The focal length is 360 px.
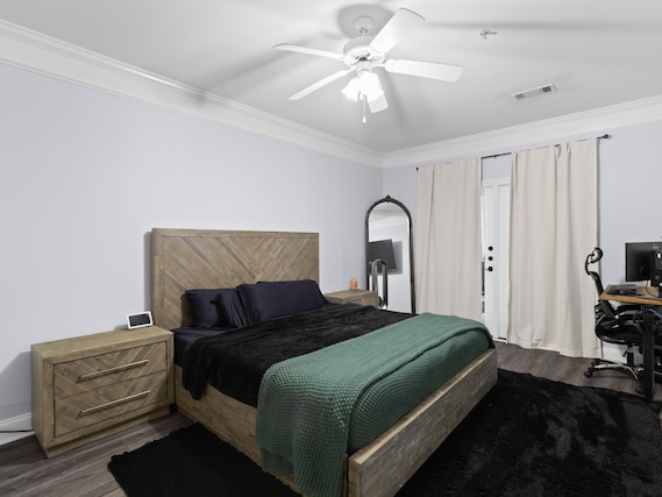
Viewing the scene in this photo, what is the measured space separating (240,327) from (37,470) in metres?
1.45

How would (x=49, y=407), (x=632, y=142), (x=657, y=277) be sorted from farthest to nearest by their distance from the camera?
(x=632, y=142)
(x=657, y=277)
(x=49, y=407)

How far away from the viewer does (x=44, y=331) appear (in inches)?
96.1

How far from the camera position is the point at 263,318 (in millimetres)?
3194

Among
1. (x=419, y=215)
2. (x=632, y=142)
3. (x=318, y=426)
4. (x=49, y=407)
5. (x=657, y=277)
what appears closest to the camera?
(x=318, y=426)

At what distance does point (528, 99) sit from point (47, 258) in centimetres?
426

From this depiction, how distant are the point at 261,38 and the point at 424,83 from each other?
4.70ft

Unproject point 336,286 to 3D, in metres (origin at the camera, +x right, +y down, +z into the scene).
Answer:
(0.08, 0.51, 4.82)

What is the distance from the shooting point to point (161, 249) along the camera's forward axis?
2.97 m

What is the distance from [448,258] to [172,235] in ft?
11.2

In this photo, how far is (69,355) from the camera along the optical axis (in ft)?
7.06

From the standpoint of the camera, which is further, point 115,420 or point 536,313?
point 536,313

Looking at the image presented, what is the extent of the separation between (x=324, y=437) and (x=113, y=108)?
2.80 m

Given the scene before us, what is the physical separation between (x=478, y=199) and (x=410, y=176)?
1.08m

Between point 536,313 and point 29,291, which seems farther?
point 536,313

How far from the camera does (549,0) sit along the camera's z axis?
6.78 ft

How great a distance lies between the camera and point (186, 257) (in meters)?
3.15

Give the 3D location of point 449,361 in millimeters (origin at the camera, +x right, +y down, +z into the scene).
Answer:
(757, 720, 2292)

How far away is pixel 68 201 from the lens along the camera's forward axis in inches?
100

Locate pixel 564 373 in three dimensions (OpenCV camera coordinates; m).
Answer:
(2.21, 1.18, 3.40)

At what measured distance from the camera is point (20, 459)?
2124 millimetres

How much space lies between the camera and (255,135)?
3809mm

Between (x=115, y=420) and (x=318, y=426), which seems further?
(x=115, y=420)
